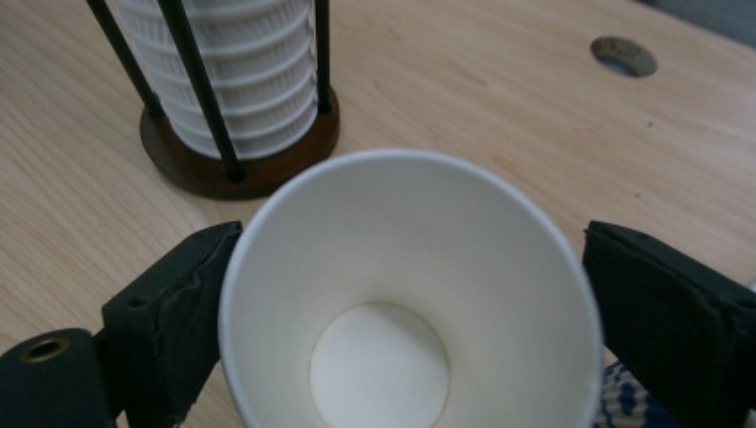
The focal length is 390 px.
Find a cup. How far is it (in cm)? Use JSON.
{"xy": [407, 320], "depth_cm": 13.1}
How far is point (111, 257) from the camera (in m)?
0.175
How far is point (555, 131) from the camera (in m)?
0.239
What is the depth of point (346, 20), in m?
0.283
